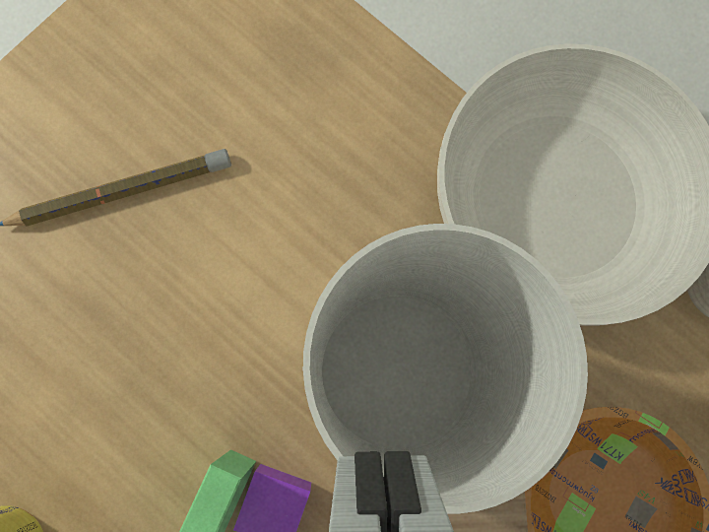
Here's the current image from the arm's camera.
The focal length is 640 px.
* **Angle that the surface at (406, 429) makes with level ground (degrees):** 0
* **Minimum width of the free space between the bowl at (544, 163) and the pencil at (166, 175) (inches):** 4.6
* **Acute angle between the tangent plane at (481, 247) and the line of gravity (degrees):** 1
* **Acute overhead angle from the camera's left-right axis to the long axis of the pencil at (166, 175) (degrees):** 18
